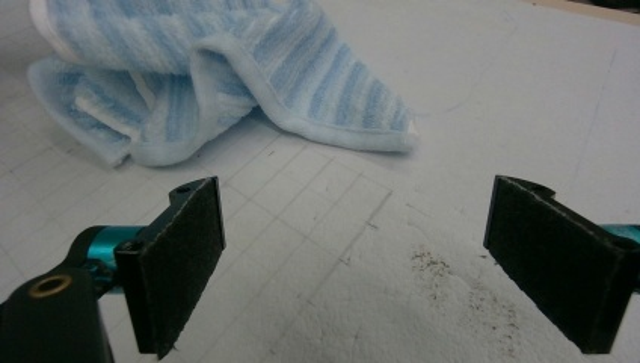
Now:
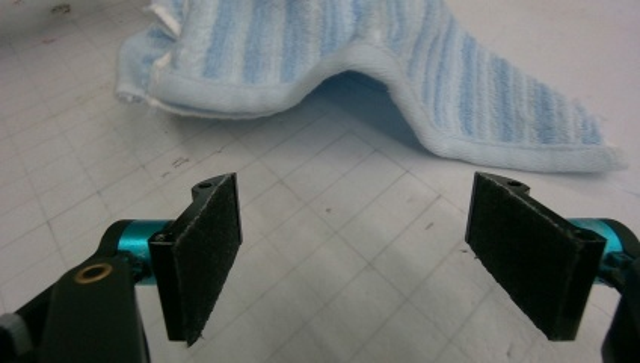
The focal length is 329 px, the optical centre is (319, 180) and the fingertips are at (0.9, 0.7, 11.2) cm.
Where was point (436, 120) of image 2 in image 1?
[288, 102]
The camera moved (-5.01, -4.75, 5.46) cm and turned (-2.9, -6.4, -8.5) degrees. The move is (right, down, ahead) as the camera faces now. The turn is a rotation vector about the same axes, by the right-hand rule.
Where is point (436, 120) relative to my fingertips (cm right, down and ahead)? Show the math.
In image 1: (288, 102)
Lens distortion: small
Corrected for the turn = (288, 102) rotated by (2.9, 6.4, 8.5) degrees = (338, 83)
Shift in x = 338 − 436 = -98 px
Pixels from centre = 338 − 319 = 19 px
Depth = (focal length × move right − pixels from centre × move ahead) / shift = (329 × (-5.01) − 19 × 5.46) / (-98) = (-1648.29 − 103.74) / (-98) = -1752.03 / (-98) = 17.9 cm
Right of the camera = (x − centre x) × depth / focal length = (436 − 319) × 17.9 / 329 = 6.4 cm
Down from the camera = (y − centre y) × depth / focal length = (120 − 180) × 17.9 / 329 = -3.3 cm
Offset = (right, down, depth) − fingertips = (6.4, -3.3, 17.9) − (0.9, 0.7, 11.2) = (5.5, -4.0, 6.7) cm
Would the fingertips close on that exact spot? no
